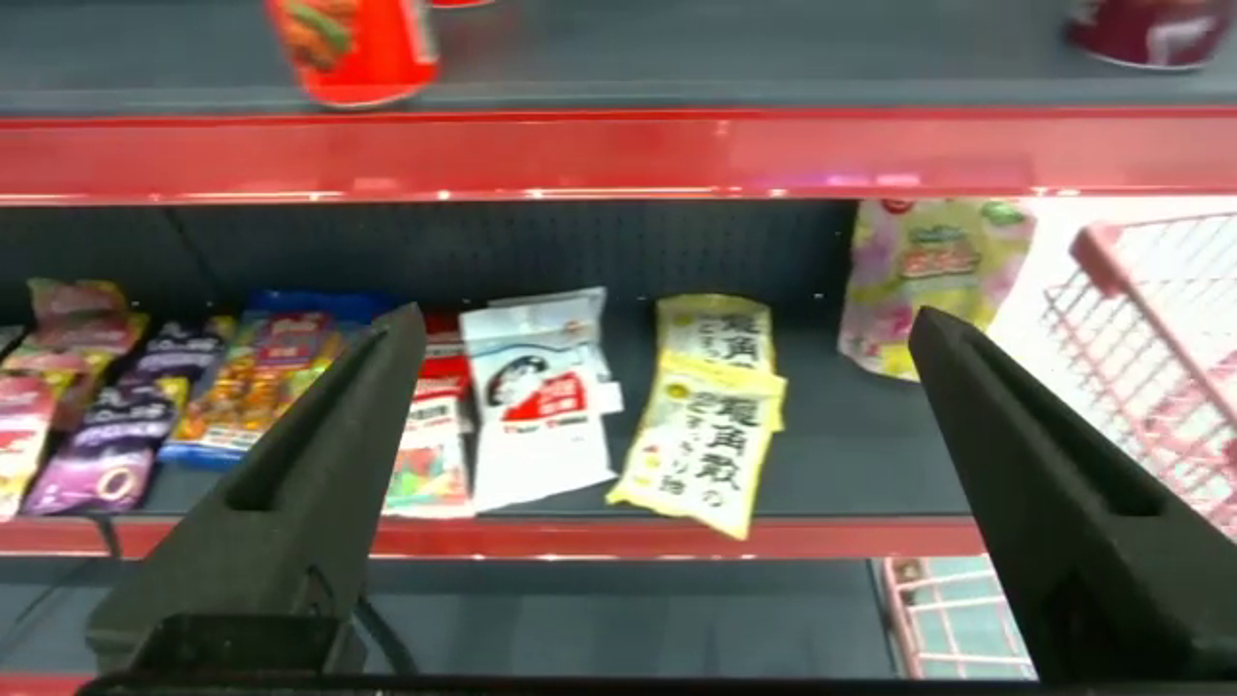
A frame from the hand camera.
(1) From the camera, how far is the yellow packet @ x=710, y=416? In millimetres, please. No need to be exact. Spell it out.
Solution: Six hundred fifty-two millimetres
(2) Measure how far the can @ x=358, y=41 and the yellow packet @ x=710, y=416 are from each other. In millimetres, please. No need to be exact. Spell it out.
Solution: Four hundred seventy-nine millimetres
(3) 90 millimetres wide hole, the yellow packet @ x=710, y=416 pass or not
Write 1 for yes and 0 for no.
Solution: 0
(4) For this image, determine the depth of the can @ x=358, y=41. In millimetres, please. No need to be exact. Spell it out.
Solution: Two hundred seventy millimetres
